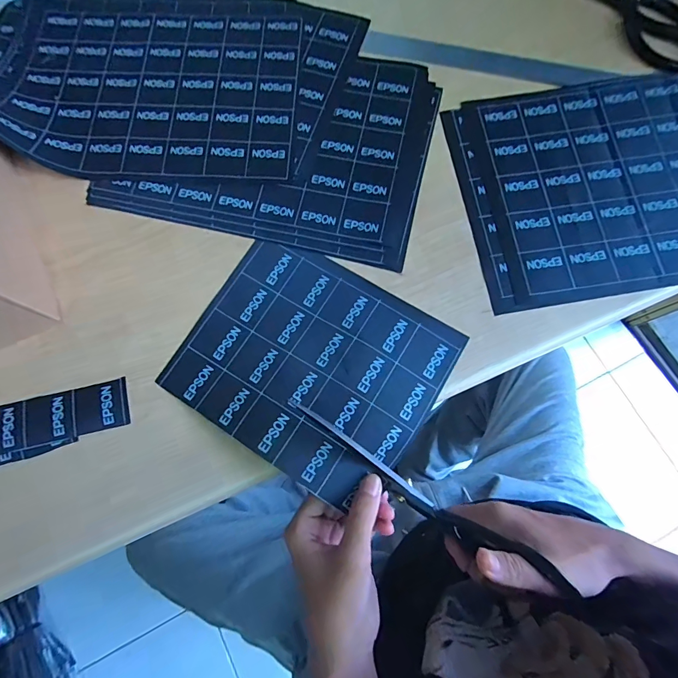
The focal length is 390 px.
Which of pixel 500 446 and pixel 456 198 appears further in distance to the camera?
pixel 500 446

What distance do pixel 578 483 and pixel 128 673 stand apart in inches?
46.17

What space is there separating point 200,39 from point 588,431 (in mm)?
1285

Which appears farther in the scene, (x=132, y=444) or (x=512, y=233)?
(x=512, y=233)

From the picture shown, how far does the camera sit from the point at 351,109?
38.9 centimetres

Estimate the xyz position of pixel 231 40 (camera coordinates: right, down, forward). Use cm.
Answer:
(-11.4, -31.8, 41.2)

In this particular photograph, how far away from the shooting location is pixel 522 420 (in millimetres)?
582

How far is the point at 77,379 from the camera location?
32.8 centimetres

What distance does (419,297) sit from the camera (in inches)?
13.38

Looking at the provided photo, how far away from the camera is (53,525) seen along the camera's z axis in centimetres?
30.1

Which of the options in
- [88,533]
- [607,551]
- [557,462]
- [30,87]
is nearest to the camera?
[607,551]

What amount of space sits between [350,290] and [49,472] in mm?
285

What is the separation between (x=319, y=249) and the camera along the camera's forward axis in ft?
1.157

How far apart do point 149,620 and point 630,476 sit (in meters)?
1.391

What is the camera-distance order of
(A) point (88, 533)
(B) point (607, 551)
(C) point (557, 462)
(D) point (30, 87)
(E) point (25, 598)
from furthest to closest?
(E) point (25, 598)
(C) point (557, 462)
(D) point (30, 87)
(A) point (88, 533)
(B) point (607, 551)

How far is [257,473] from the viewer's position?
1.017ft

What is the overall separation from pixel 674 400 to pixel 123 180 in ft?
4.351

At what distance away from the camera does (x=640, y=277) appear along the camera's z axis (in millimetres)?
337

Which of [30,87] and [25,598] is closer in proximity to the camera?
[30,87]

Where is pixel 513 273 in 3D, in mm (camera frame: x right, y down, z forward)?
(156, -58, 344)

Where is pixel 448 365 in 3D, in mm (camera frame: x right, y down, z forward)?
(93, 22, 326)

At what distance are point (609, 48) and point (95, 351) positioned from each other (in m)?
0.596

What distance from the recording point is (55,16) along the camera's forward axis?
42.2cm
